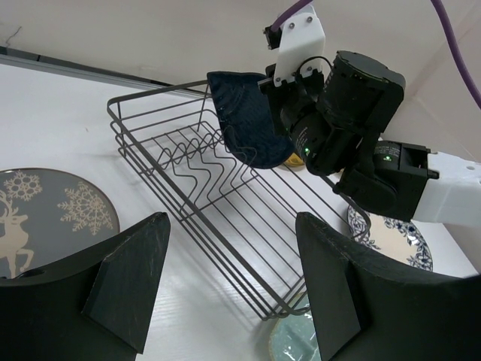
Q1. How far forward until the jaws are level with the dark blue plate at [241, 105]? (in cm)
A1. 34.3 centimetres along the approach axis.

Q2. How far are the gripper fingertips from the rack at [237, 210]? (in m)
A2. Approximately 0.391 metres.

